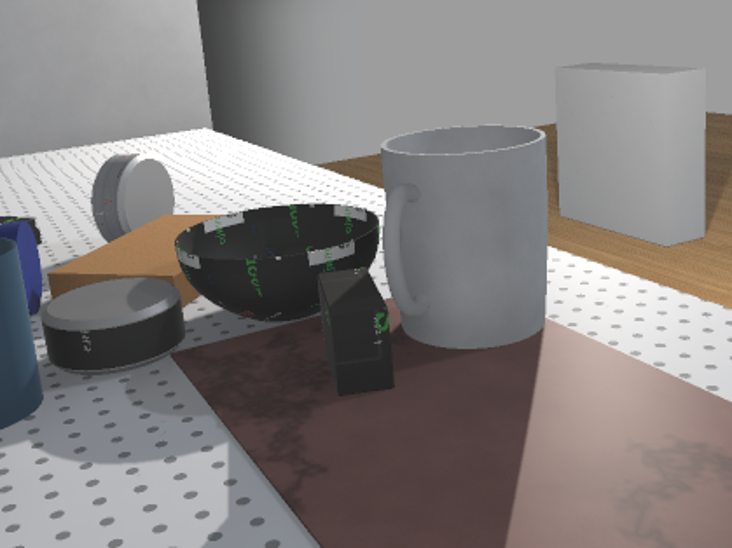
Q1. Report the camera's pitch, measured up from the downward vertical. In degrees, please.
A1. 72

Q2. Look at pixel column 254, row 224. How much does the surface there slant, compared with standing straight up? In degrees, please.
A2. 9

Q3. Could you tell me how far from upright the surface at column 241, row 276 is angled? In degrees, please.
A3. 9

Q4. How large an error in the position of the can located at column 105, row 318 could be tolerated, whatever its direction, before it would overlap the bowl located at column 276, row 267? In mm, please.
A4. 9

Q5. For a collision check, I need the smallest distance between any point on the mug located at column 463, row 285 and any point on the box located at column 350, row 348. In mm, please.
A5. 7

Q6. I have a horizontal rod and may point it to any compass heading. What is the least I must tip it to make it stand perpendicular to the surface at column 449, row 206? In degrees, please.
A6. 1

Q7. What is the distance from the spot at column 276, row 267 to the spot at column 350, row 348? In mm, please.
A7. 93

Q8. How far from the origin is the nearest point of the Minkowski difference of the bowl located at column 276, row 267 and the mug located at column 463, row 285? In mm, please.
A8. 17

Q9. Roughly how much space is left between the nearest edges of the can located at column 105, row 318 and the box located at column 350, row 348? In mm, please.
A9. 91

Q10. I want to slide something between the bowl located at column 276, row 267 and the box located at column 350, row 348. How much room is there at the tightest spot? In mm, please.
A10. 15

